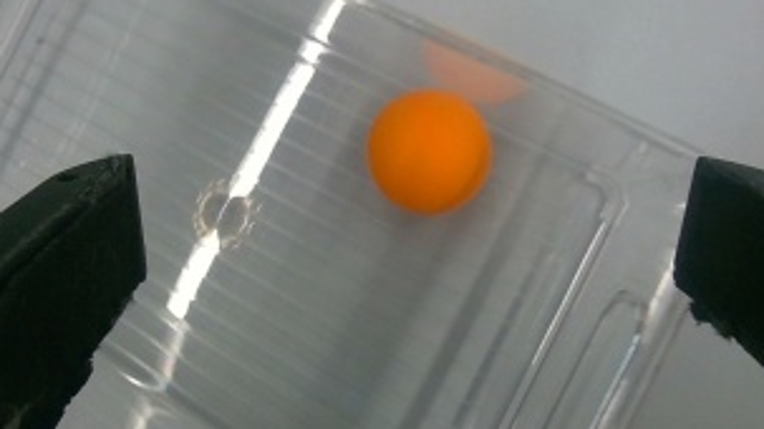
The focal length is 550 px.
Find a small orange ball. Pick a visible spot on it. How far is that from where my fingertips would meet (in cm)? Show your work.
Where the fingertips would meet: at (407, 175), depth ≈ 11.4 cm
Small orange ball: at (429, 137), depth ≈ 16.8 cm
Forward = object depth - fingertip depth = 16.8 - 11.4 = 5.4 cm
Right of the fingertips ≈ 1.2 cm
Down from the fingertips ≈ -0.8 cm
Total distance = √(forward² + right² + down²) = √(5.4² + 1.2² + (-0.8)²) = 5.6 cm
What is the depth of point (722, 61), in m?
0.194
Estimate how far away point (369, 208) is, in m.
0.211
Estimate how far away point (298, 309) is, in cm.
21.4
